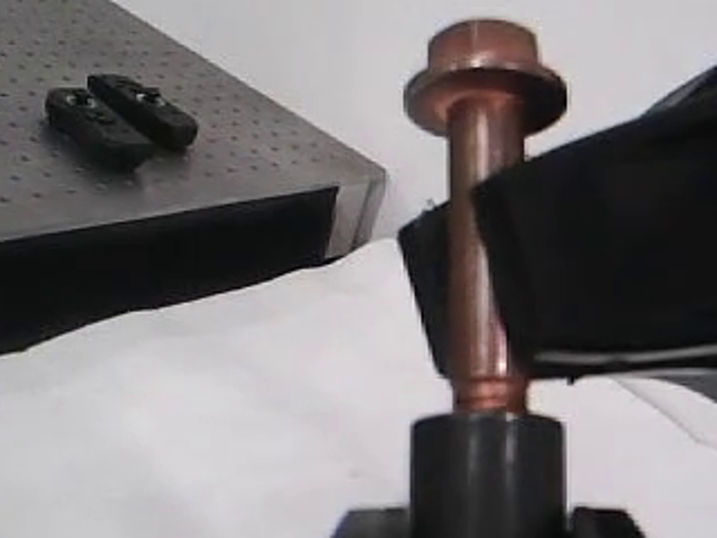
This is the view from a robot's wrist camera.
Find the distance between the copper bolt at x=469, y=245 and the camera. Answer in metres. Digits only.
0.126
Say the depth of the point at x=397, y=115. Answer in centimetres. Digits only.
93.0
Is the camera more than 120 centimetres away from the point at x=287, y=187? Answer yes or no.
no
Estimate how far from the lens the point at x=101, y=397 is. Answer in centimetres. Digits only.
65.0
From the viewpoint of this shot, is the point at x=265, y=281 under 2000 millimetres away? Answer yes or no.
yes
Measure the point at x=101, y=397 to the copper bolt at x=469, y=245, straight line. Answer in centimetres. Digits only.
55.2
